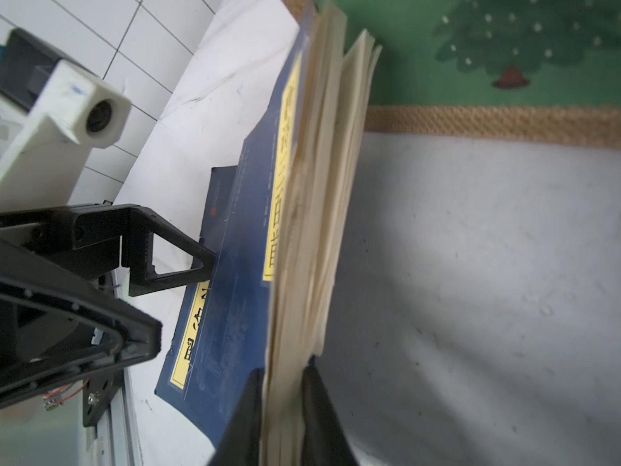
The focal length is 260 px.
[INFO] the spot at (x=187, y=382)/the spot at (x=494, y=147) farther from lens: the spot at (x=187, y=382)
[INFO] closest between the spot at (x=136, y=325) and the spot at (x=229, y=70): the spot at (x=136, y=325)
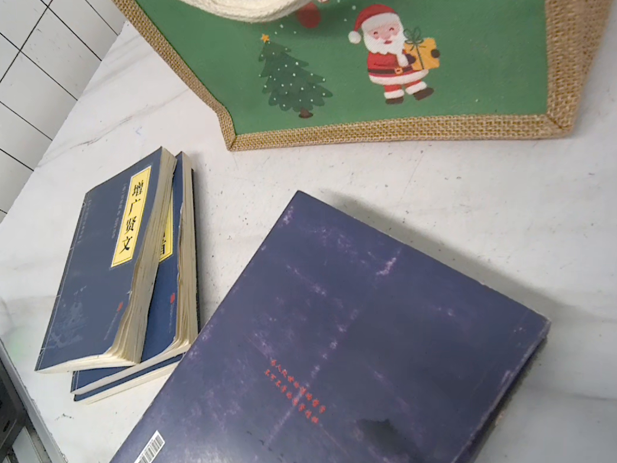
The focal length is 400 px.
[INFO] the spot at (x=36, y=220)/the spot at (x=57, y=396) farther from lens: the spot at (x=36, y=220)
[INFO] closest between the spot at (x=474, y=268) and the spot at (x=492, y=399): the spot at (x=492, y=399)
